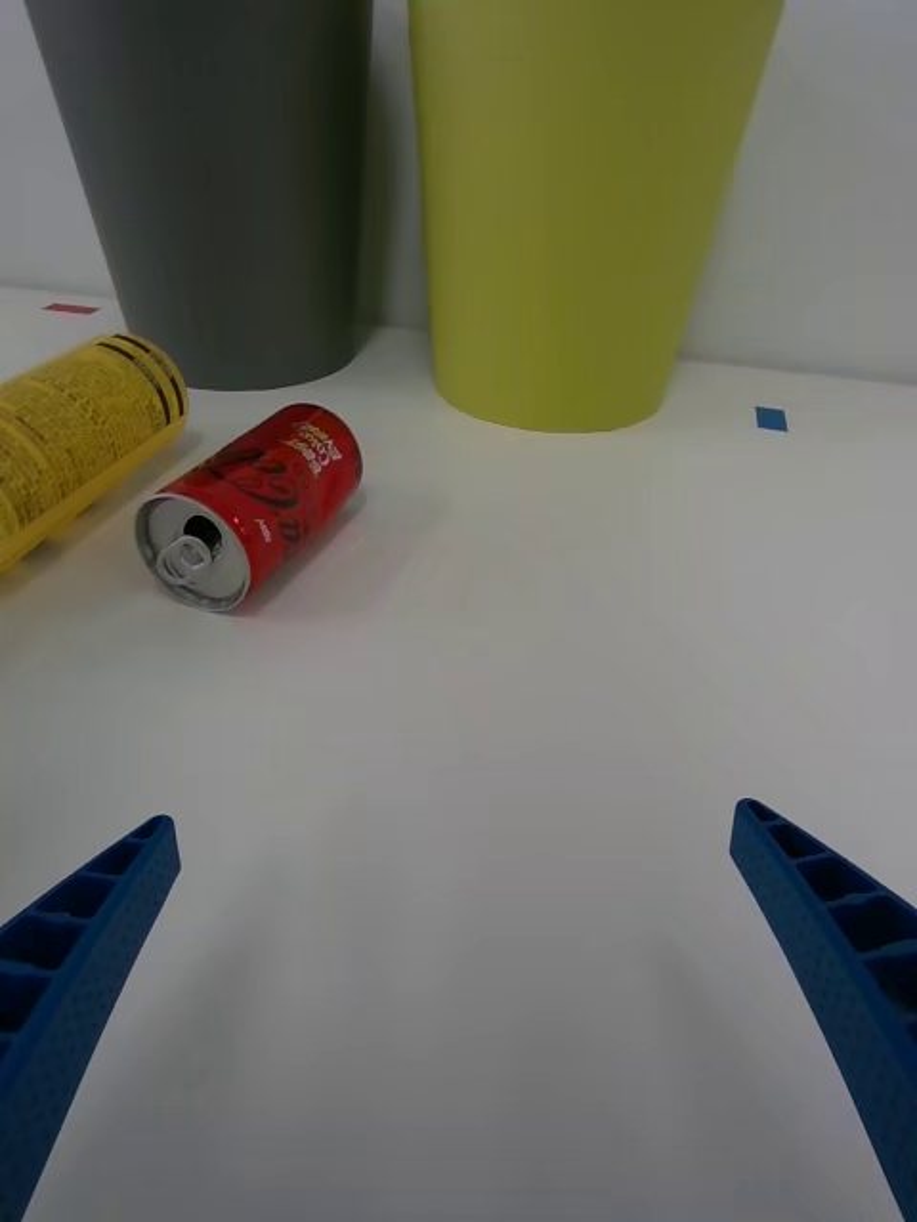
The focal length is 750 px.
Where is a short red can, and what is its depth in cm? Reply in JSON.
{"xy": [255, 501], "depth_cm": 29.3}
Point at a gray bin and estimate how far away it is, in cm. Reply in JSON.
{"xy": [213, 174], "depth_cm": 40.7}
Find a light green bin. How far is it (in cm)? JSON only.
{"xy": [583, 193], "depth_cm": 37.0}
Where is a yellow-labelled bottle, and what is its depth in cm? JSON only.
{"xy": [73, 443], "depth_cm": 32.6}
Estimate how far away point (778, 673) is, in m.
0.29
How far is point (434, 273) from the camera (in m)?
0.45
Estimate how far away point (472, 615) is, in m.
0.31
